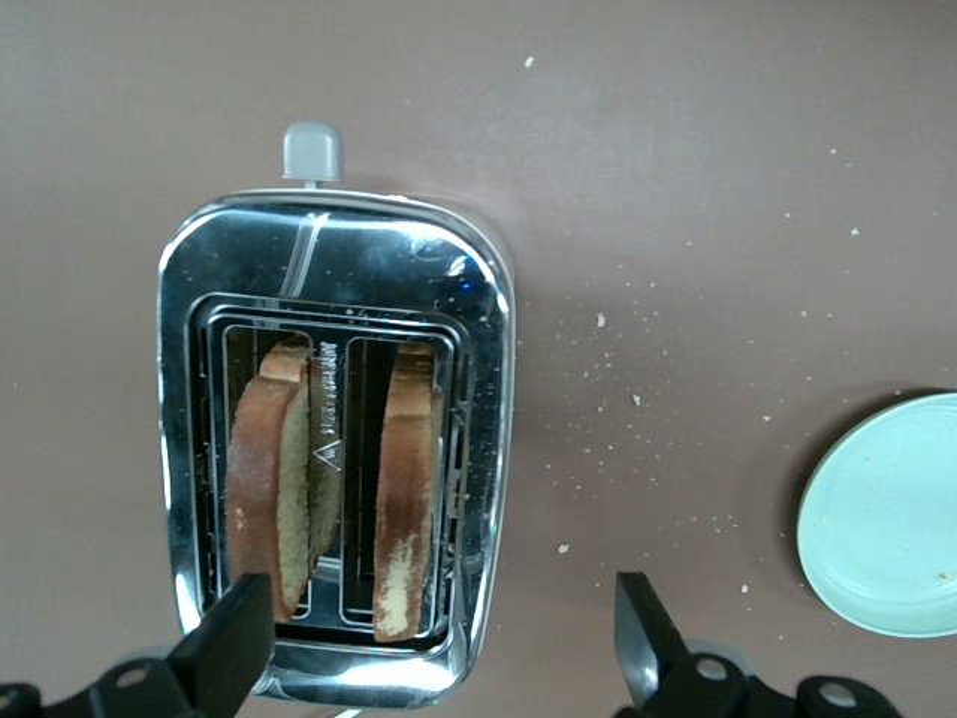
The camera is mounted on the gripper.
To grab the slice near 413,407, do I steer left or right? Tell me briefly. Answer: Left, that's it.
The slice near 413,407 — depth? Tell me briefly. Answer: Approximately 22.9 centimetres.
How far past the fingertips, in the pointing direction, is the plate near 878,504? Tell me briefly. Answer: Close to 26.9 centimetres.
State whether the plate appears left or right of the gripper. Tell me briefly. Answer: Pretty sure it's right.
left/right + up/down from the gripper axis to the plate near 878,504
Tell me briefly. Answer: It's 31.1 centimetres to the right and 6.8 centimetres down.
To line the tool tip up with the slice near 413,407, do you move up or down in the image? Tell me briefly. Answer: Looks like up.
